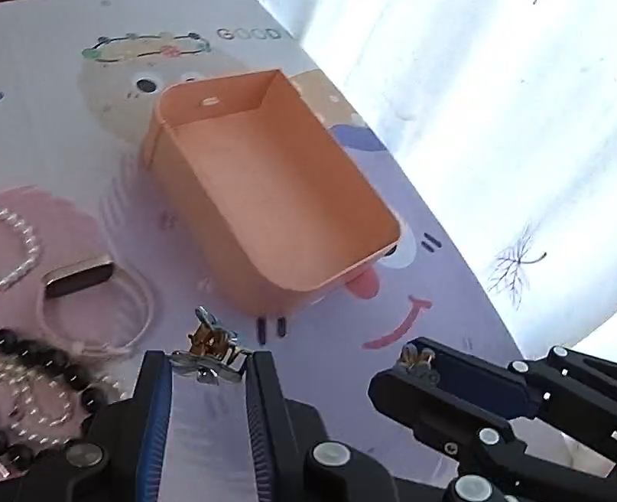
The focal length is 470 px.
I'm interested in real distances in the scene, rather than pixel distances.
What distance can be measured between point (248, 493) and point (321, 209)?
0.224 meters

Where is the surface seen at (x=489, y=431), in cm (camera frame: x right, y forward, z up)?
(6.1, 13.6, -5.7)

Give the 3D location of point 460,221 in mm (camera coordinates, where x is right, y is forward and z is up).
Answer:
(154, 454, 28)

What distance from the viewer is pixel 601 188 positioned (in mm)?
334

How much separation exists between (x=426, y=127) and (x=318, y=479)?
422mm

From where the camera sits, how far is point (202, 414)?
0.259 meters

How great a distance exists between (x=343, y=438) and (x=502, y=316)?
220 millimetres

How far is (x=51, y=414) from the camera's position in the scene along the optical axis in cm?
21.7

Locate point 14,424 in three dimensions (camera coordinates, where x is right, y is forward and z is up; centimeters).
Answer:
(-15.2, 20.3, -9.6)

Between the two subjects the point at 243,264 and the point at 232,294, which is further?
the point at 232,294

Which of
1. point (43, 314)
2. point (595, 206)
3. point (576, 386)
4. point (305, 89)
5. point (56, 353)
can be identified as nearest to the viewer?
point (576, 386)

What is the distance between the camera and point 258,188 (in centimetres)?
36.4

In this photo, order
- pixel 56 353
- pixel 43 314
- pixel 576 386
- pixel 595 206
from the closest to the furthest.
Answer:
pixel 576 386 → pixel 56 353 → pixel 43 314 → pixel 595 206

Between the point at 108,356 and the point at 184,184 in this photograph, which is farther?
the point at 184,184

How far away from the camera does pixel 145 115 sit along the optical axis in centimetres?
35.5

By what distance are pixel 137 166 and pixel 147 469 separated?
288mm

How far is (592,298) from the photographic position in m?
0.343

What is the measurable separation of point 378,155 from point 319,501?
0.419 meters

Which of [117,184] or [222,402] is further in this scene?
[117,184]

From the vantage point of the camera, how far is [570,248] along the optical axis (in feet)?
1.159

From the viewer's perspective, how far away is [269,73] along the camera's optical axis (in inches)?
14.87

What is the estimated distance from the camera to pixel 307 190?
1.269 ft

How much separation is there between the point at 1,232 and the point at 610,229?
44.9 cm
